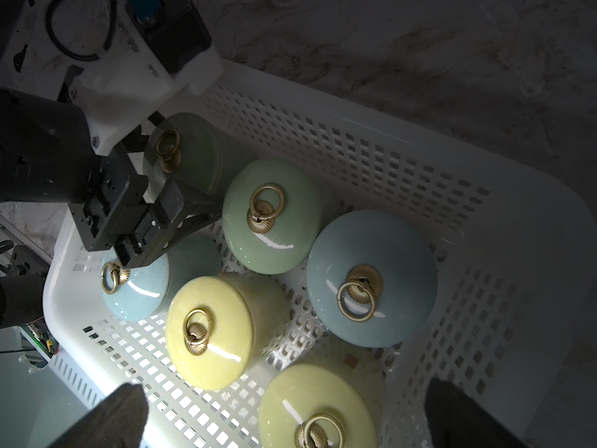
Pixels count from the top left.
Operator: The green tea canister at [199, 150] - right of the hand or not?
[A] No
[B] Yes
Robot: A
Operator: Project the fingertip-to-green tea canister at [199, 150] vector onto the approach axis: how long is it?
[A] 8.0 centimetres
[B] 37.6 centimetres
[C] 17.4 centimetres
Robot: C
